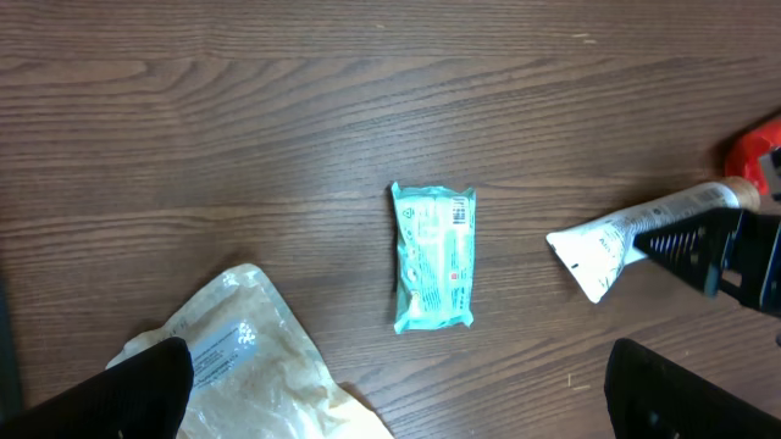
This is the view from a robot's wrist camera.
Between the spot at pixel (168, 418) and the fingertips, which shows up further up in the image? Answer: The fingertips are further up in the image.
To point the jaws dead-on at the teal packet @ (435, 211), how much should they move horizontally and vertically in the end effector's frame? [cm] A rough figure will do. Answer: The gripper should go 4 centimeters right and 7 centimeters down.
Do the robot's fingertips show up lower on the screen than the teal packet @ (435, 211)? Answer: Yes.
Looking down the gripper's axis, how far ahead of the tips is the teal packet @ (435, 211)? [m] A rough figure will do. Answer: 0.24 meters or so.
